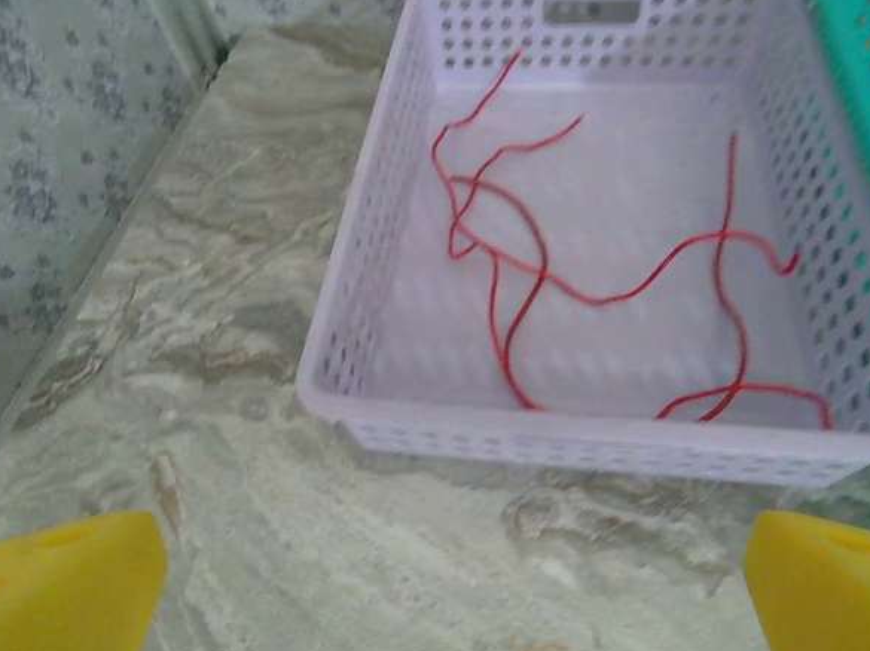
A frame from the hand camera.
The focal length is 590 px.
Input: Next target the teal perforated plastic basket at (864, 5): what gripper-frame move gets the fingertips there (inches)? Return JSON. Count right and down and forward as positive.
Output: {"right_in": 10.3, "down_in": -3.8, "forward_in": 13.9}
